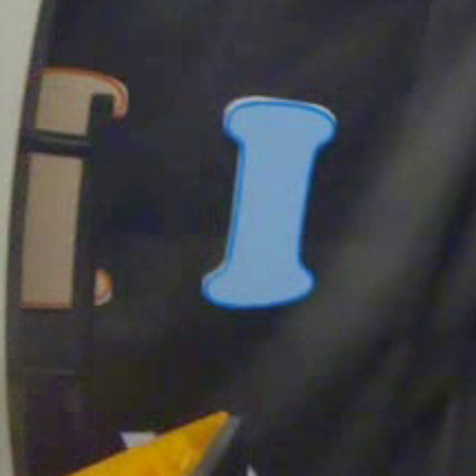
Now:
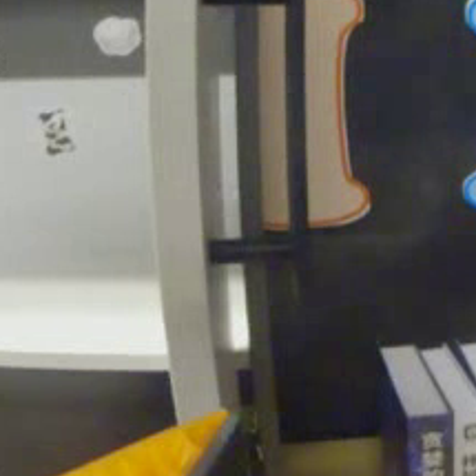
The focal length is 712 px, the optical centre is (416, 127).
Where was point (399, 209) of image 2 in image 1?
[139, 299]
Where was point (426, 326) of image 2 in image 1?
[153, 416]
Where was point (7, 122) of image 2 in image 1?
out of view
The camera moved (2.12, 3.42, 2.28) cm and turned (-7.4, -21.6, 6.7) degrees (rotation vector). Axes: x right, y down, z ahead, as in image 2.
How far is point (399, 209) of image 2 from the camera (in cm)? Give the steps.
In image 1: (139, 299)
Lens distortion: too large to triangulate
Depth by eye ≈ 85.6 cm
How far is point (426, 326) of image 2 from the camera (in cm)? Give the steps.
In image 1: (153, 416)
Lens distortion: too large to triangulate
Depth by eye ≈ 89.4 cm
